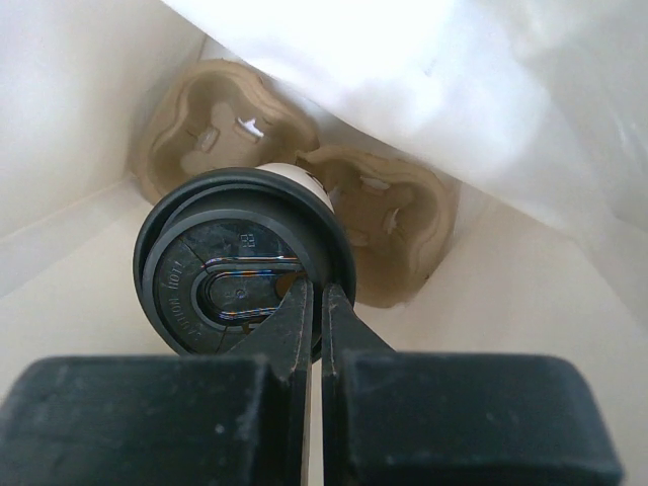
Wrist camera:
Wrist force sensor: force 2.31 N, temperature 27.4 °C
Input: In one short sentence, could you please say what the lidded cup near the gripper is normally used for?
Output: It is normally used for holding a drink to take away.
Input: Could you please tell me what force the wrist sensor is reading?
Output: 2.31 N
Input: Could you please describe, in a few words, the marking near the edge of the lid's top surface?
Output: Raised, embossed lettering
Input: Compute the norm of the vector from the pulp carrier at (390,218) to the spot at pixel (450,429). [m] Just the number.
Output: 0.268
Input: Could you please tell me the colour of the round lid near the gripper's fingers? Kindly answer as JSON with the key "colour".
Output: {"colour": "black"}
